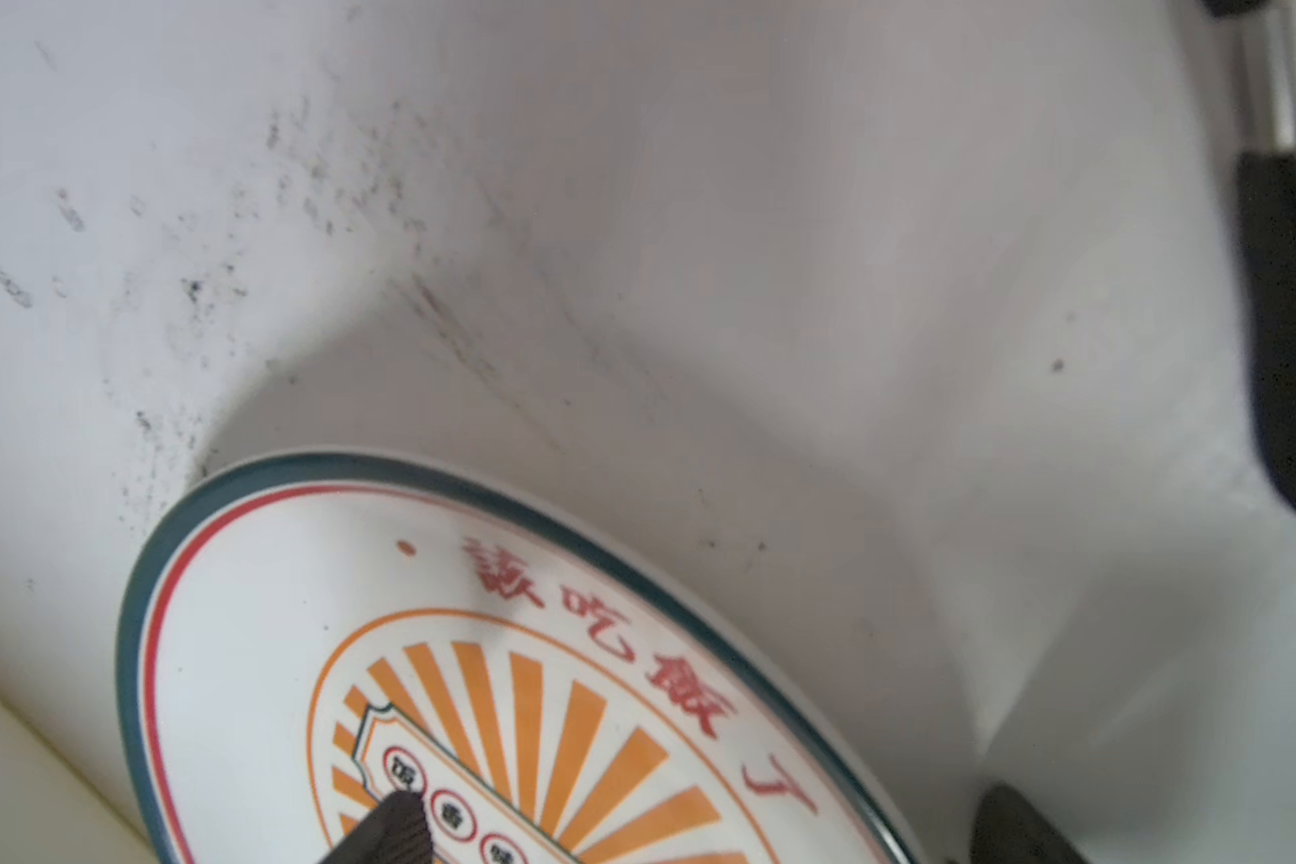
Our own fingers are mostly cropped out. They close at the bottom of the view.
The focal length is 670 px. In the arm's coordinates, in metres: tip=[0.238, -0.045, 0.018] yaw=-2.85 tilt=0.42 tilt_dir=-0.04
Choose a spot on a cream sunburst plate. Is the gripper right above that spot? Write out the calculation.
Cream sunburst plate: pixel (375, 629)
Where the gripper would land: (736, 757)
Error right in the image ≈ -0.073 m
Error up in the image ≈ 0.005 m
Image right, in the arm's axes = (cos(yaw), sin(yaw)) = (cos(-2.85), sin(-2.85)) = (-0.958, -0.287)
Image up, in the arm's axes = (-sin(yaw), cos(yaw)) = (0.287, -0.958)
Move = error right × image right + error up × image up = -0.073 × (-0.958, -0.287) + 0.005 × (0.287, -0.958) = (0.071, 0.016) m
Goal = tip + move = (0.238, -0.045) + (0.071, 0.016) = (0.309, -0.029) m
Length of the move = √(0.071² + 0.016²) = 0.073 m
Lined up (within 0.02 m)? 0.073 ≥ 0.02, so no
